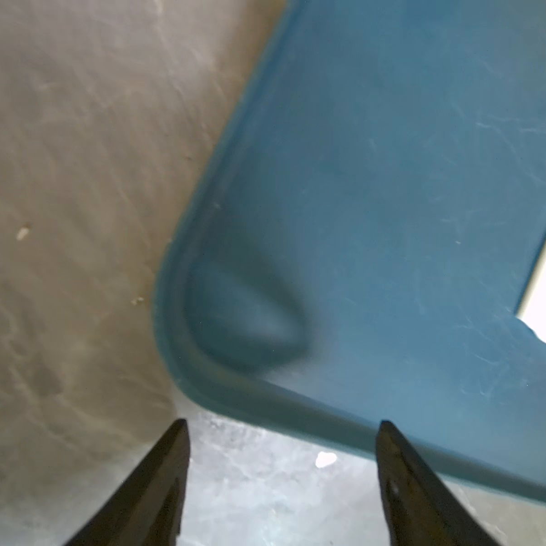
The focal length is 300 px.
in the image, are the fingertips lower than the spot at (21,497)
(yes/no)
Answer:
No
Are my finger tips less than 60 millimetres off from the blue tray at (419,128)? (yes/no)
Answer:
No
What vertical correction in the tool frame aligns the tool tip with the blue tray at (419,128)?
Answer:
Up: 78 millimetres
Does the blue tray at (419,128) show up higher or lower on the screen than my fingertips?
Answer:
Higher
